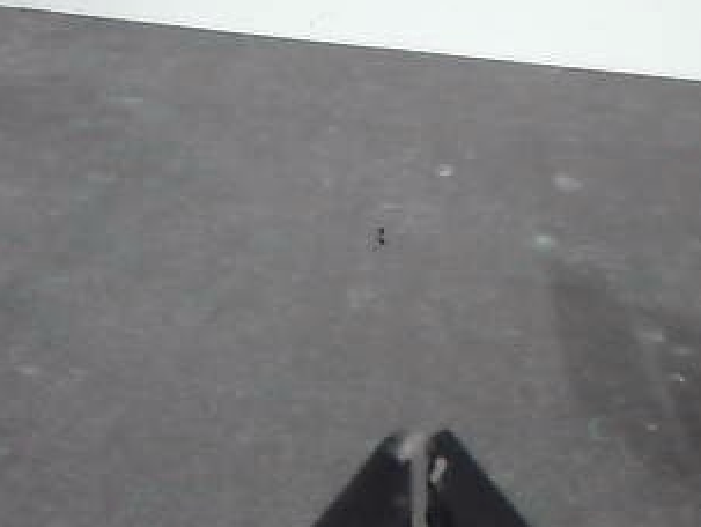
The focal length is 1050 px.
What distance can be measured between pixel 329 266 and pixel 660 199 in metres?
0.192

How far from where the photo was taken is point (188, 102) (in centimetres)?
60.7

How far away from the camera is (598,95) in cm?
66.9

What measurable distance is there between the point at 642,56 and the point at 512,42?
9.0cm

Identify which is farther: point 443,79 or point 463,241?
point 443,79

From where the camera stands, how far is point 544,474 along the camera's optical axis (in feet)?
1.126

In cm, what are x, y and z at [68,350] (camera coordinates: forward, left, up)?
(38.8, 10.1, -3.1)

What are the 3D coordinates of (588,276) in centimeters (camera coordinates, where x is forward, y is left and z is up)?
(46.0, -10.6, -0.6)

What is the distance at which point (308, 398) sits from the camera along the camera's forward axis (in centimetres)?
37.2

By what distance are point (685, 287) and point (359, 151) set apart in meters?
0.192

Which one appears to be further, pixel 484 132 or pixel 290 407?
pixel 484 132

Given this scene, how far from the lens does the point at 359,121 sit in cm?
60.0

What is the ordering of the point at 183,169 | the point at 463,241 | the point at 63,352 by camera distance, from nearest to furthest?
the point at 63,352, the point at 463,241, the point at 183,169

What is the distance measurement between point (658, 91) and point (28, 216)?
41.3 centimetres

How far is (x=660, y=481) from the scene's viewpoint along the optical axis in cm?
34.4

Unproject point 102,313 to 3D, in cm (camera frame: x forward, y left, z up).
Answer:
(41.1, 9.4, -1.9)

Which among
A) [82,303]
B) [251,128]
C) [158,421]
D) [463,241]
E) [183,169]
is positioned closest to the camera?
[158,421]

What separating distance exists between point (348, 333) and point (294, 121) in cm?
21.6

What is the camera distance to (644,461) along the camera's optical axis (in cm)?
35.3

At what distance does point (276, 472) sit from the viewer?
337mm

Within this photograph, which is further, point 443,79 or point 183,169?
point 443,79

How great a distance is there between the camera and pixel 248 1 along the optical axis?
71.9cm

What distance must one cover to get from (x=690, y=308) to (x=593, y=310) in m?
0.044
